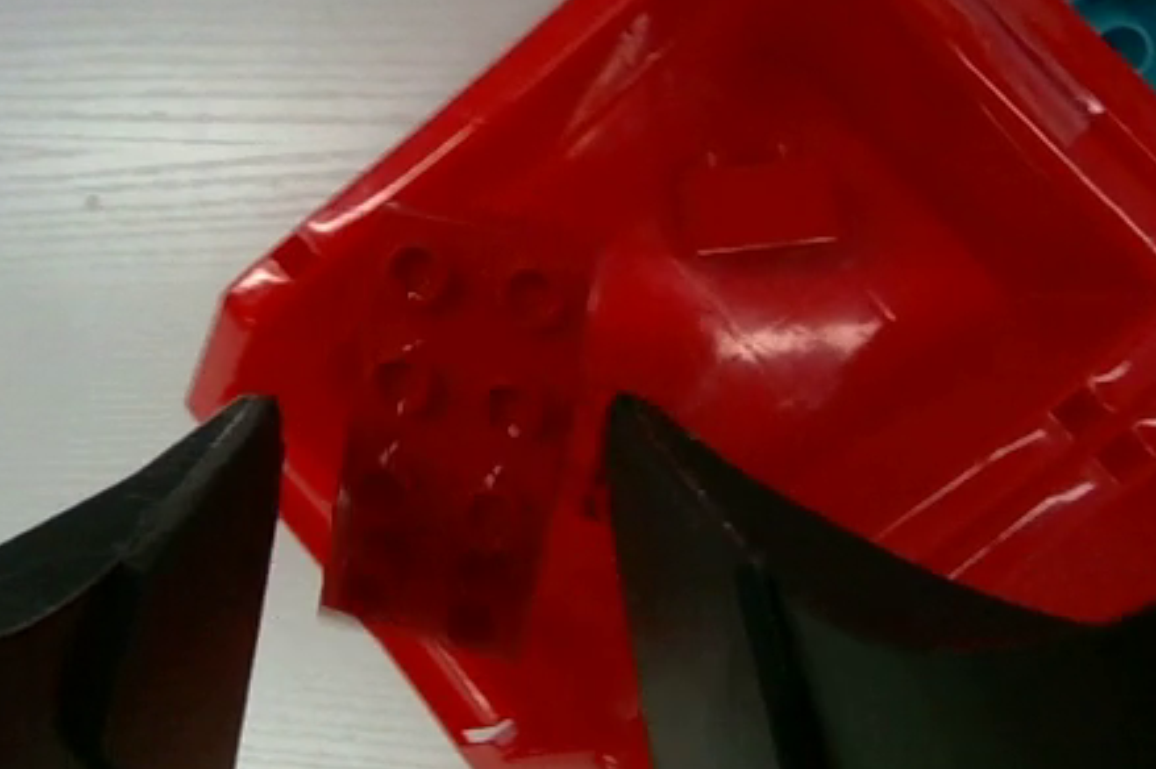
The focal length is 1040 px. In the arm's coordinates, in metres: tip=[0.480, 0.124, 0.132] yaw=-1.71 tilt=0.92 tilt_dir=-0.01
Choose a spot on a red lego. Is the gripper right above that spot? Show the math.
Red lego: pixel (820, 188)
Going straight down, the gripper lands at: (439, 420)
Error right in the picture ≈ 0.069 m
Error up in the picture ≈ 0.044 m
Picture right, in the arm's axes = (cos(yaw), sin(yaw)) = (cos(-1.71), sin(-1.71)) = (-0.139, -0.990)
Picture up, in the arm's axes = (-sin(yaw), cos(yaw)) = (0.990, -0.139)
Move = error right * picture right + error up * picture up = 0.069 * (-0.139, -0.990) + 0.044 * (0.990, -0.139) = (0.034, -0.074) m
Target = tip + move = (0.480, 0.124) + (0.034, -0.074) = (0.514, 0.050) m
Length of the move = sqrt(0.034^2 + (-0.074)^2) = 0.081 m
Lined up (within 0.02 m)? 0.081 >= 0.02, so no
